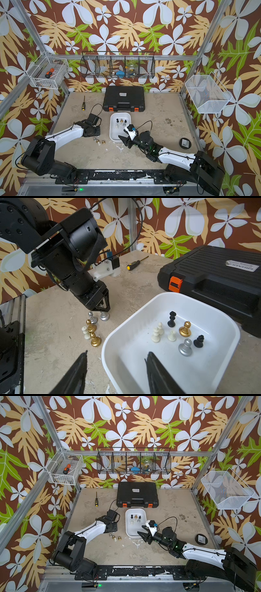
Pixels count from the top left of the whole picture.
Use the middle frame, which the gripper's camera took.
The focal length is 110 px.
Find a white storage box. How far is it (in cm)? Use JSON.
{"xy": [129, 360], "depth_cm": 24.6}
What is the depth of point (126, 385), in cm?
21.4
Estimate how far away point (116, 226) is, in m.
0.69
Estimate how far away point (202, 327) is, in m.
0.27
